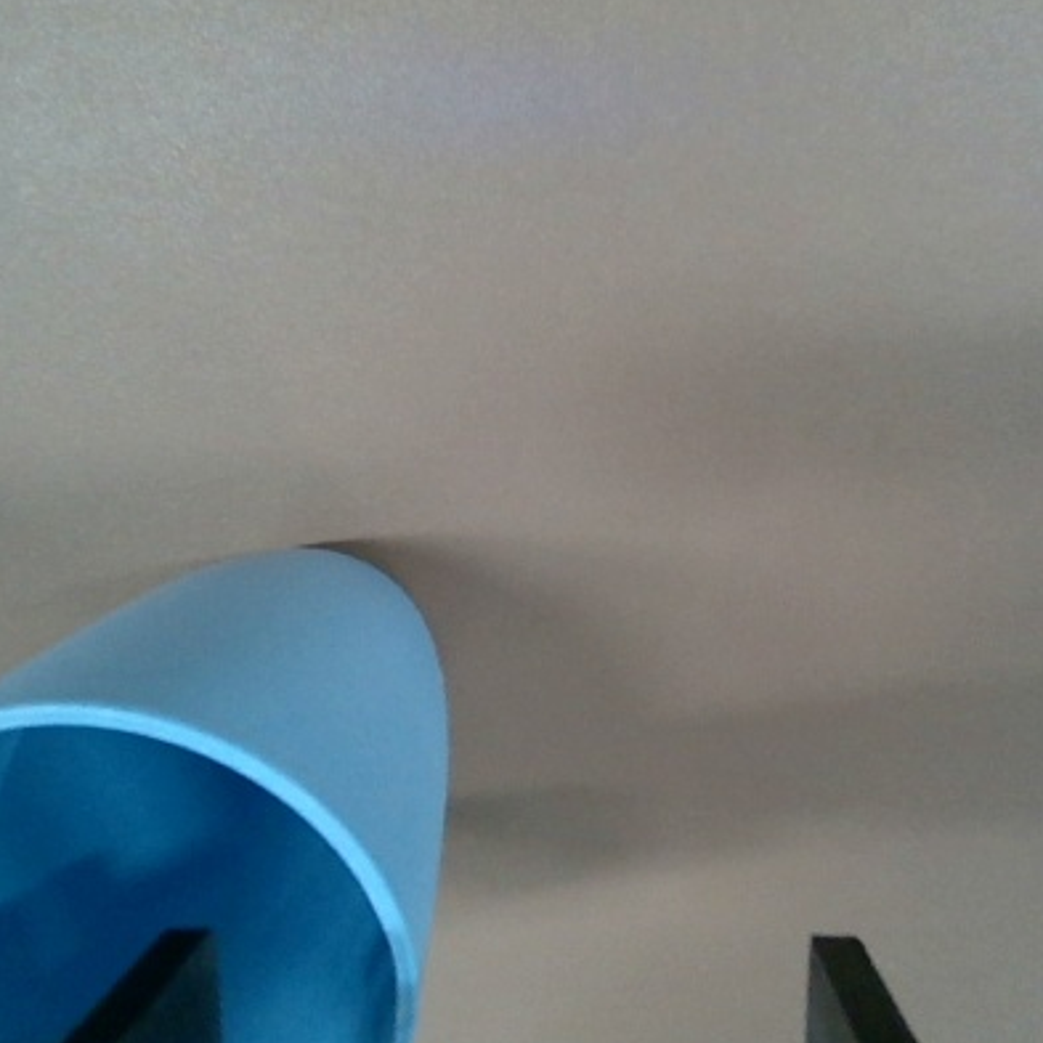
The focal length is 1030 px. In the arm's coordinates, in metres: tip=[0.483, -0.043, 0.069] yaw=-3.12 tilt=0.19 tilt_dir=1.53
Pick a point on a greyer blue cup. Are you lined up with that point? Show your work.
Greyer blue cup: at (173, 824)
Where the gripper would land: (543, 749)
Error right in the image ~ -0.071 m
Error up in the image ~ 0.002 m
Image right, in the arm's axes = (cos(yaw), sin(yaw)) = (cos(-3.12), sin(-3.12)) = (-1.000, -0.022)
Image up, in the arm's axes = (-sin(yaw), cos(yaw)) = (0.022, -1.000)
Move = error right * image right + error up * image up = -0.071 * (-1.000, -0.022) + 0.002 * (0.022, -1.000) = (0.071, 0.000) m
Goal = tip + move = (0.483, -0.043) + (0.071, 0.000) = (0.554, -0.043) m
Length of the move = sqrt(0.071**2 + 0.000**2) = 0.071 m
Lined up (within 0.02 m)? 0.071 >= 0.02, so no
